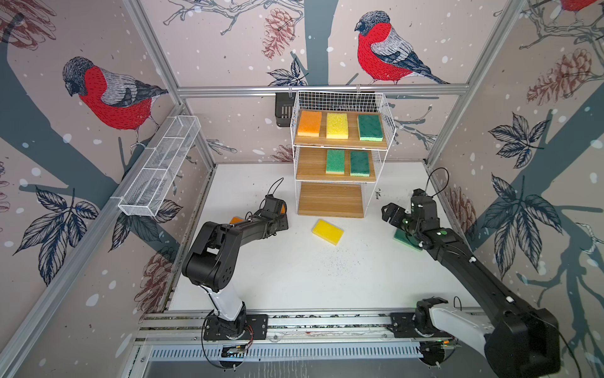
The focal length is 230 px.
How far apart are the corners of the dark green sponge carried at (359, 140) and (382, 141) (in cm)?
7.1
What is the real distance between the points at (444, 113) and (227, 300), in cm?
114.2
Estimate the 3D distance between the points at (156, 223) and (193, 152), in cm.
41.9
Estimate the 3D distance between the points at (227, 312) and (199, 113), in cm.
84.3
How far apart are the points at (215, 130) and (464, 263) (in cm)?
110.2
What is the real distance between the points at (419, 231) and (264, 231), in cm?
45.0
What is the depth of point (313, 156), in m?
0.921
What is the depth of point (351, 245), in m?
0.927
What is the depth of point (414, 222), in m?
0.684
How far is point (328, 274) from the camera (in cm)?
85.6
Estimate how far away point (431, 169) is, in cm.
126.6
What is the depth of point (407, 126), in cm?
111.7
